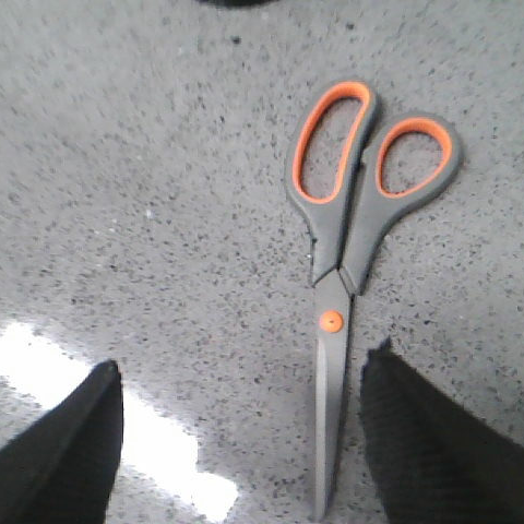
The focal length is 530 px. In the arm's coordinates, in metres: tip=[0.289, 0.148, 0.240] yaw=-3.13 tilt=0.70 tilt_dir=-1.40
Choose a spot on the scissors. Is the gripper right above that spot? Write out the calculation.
Scissors: pixel (349, 221)
Going straight down, the gripper lands at: (287, 414)
Gap right in the image ~ 0.034 m
Gap up in the image ~ 0.086 m
Image right, in the arm's axes = (cos(yaw), sin(yaw)) = (cos(-3.13), sin(-3.13)) = (-1.000, -0.012)
Image up, in the arm's axes = (-sin(yaw), cos(yaw)) = (0.012, -1.000)
Move = gap right * image right + gap up * image up = 0.034 * (-1.000, -0.012) + 0.086 * (0.012, -1.000) = (-0.033, -0.086) m
Target = tip + move = (0.289, 0.148) + (-0.033, -0.086) = (0.256, 0.062) m
Length of the move = sqrt((-0.033)**2 + (-0.086)**2) = 0.092 m
Lined up (within 0.02 m)? 0.092 >= 0.02, so no
